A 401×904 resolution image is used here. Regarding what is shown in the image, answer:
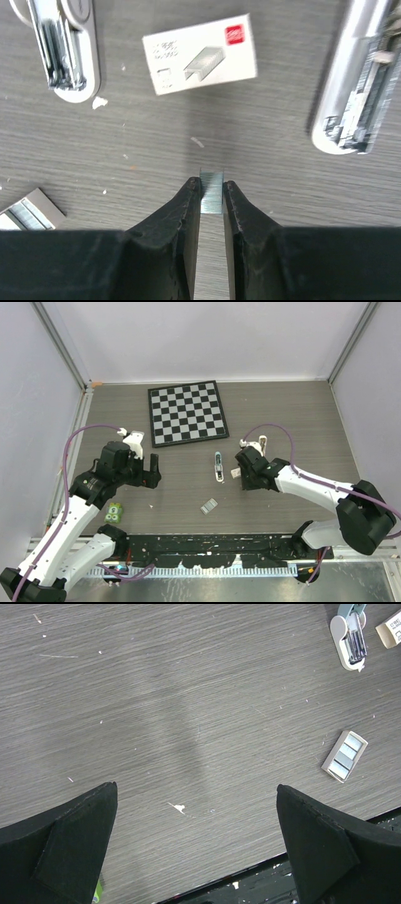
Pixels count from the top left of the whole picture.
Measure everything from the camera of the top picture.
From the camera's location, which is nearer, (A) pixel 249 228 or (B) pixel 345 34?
(A) pixel 249 228

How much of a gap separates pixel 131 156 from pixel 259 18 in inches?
4.44

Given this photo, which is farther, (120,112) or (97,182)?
(97,182)

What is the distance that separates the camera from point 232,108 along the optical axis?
0.527ft

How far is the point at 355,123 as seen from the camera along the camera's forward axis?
0.450ft

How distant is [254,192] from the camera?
0.588 feet

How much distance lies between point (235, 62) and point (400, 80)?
9.4 centimetres

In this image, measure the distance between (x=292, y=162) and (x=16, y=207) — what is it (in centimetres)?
19.0

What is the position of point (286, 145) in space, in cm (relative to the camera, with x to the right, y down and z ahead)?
(5.3, -0.3, 16.5)

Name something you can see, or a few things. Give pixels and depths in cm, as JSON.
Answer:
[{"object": "stapler", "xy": [355, 81], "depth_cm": 13.2}, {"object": "staples", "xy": [211, 178], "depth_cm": 14.6}]

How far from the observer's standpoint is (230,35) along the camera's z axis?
0.13 m

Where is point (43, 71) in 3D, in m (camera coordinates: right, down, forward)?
(-0.093, -0.047, 0.167)

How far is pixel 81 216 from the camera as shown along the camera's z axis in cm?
20.3

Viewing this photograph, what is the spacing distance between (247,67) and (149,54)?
0.05 metres

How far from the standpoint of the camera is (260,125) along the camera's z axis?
0.16m

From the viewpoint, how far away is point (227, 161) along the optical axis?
174 millimetres

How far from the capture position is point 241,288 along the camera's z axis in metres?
0.06

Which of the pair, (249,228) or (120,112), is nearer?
(249,228)
